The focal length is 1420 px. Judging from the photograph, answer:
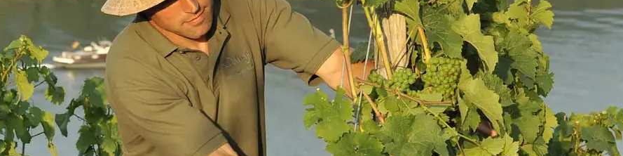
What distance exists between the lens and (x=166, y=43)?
2.97 m

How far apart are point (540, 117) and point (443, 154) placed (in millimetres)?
621

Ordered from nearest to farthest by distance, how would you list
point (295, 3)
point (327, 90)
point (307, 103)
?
point (307, 103)
point (327, 90)
point (295, 3)

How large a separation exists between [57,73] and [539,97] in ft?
103

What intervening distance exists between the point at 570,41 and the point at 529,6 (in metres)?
35.1

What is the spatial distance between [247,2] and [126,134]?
39cm

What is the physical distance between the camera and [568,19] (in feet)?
142

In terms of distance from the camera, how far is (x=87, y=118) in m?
6.53

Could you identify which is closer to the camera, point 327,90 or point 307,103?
point 307,103

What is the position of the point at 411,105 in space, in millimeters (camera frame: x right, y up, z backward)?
(185, -51, -2681)

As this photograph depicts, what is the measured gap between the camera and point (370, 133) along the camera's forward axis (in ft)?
8.64

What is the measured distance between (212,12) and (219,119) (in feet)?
0.75

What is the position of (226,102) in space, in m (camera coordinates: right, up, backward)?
(-0.18, -0.05, -3.03)

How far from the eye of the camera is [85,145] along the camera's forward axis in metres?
6.49

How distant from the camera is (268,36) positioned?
3153 millimetres

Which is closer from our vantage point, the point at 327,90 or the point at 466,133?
the point at 466,133

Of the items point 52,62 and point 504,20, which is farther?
point 52,62

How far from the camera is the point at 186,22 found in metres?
2.94

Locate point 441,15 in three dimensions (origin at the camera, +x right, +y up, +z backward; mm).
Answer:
(254, 121, -2811)

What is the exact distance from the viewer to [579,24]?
43316 mm

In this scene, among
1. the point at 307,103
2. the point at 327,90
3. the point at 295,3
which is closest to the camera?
the point at 307,103

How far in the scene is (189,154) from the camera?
2.86 metres

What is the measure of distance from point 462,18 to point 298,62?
48 centimetres
